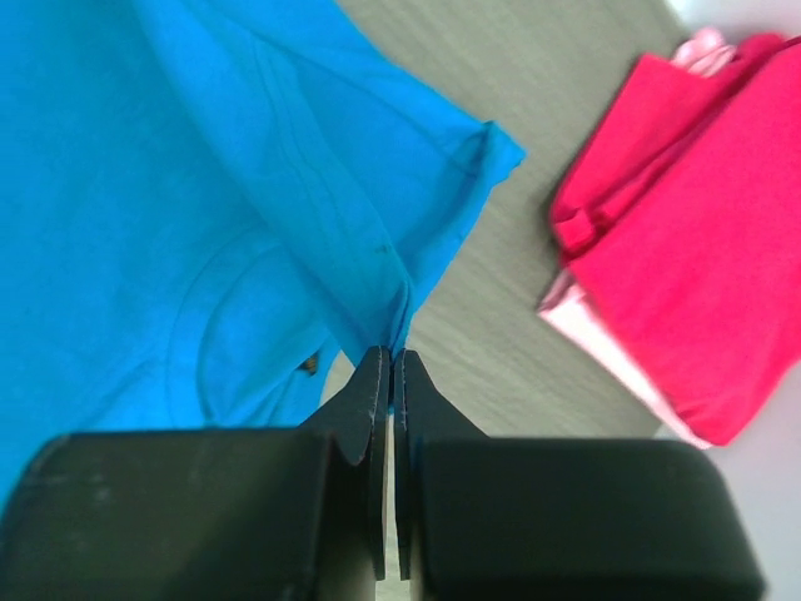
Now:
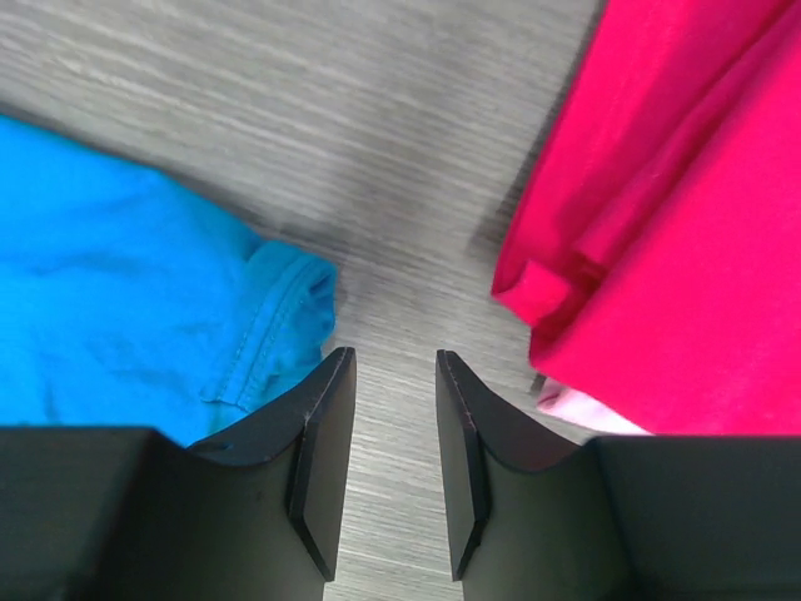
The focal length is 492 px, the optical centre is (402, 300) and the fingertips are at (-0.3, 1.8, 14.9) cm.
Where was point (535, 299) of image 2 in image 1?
[574, 231]
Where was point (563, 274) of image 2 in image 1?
[586, 224]
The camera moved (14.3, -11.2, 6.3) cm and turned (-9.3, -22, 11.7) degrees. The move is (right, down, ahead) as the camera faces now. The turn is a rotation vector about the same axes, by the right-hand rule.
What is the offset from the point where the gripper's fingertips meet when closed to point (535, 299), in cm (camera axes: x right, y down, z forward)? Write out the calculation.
Match in image 1: (574, 231)
Lens distortion: small
With the camera's turn undone = (574, 231) rotated by (9.3, 22, -11.7) degrees = (814, 49)
Parallax in x = 814 - 535 = 279 px
Pixels from centre = 814 - 402 = 412 px
Depth = (focal length * move right - pixels from centre * move ahead) / parallax = (492 * 14.3 - 412 * 6.3) / 279 = (7035.6 - 2595.6) / 279 = 4440 / 279 = 15.9 cm
Right of the camera = (x - centre x) * depth / focal length = (535 - 402) * 15.9 / 492 = 4.3 cm
Down from the camera = (y - centre y) * depth / focal length = (299 - 300) * 15.9 / 492 = 0.0 cm
From the fingertips = (right, down, depth) - fingertips = (4.3, 0.0, 15.9) - (-0.3, 1.8, 14.9) = (4.6, -1.8, 1.0) cm
Between the fingers? no
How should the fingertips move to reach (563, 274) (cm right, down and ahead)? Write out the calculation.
Match in image 1: (586, 224)
Lens distortion: small
With the camera's turn undone = (586, 224) rotated by (9.3, 22, -11.7) degrees = (833, 34)
Parallax in x = 833 - 563 = 270 px
Pixels from centre = 833 - 402 = 431 px
Depth = (focal length * move right - pixels from centre * move ahead) / parallax = (492 * 14.3 - 431 * 6.3) / 270 = (7035.6 - 2715.3) / 270 = 4320.3 / 270 = 16.0 cm
Right of the camera = (x - centre x) * depth / focal length = (563 - 402) * 16.0 / 492 = 5.2 cm
Down from the camera = (y - centre y) * depth / focal length = (274 - 300) * 16.0 / 492 = -0.8 cm
From the fingertips = (right, down, depth) - fingertips = (5.2, -0.8, 16.0) - (-0.3, 1.8, 14.9) = (5.5, -2.6, 1.1) cm
Between the fingers? no
